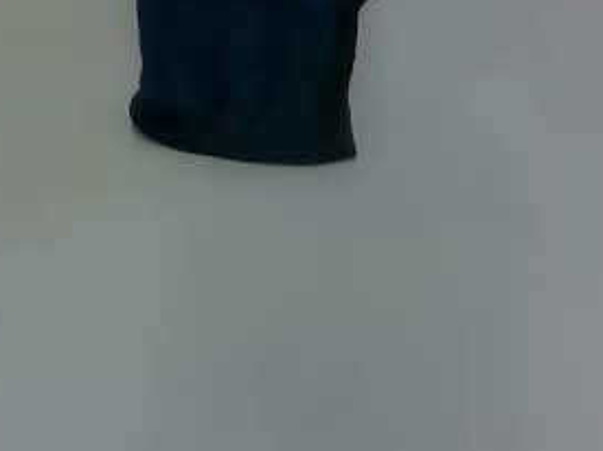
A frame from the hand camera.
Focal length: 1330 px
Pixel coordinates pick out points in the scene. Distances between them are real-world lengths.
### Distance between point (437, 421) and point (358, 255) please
Somewhere around 3.1 inches.

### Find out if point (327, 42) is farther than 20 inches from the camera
yes

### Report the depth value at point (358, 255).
I'd estimate 22.0 inches.

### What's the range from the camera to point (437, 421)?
That's 20.5 inches.

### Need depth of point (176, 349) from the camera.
About 20.7 inches.

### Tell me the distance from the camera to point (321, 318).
The depth is 21.3 inches.

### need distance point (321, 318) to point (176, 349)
Around 2.4 inches, point to point.

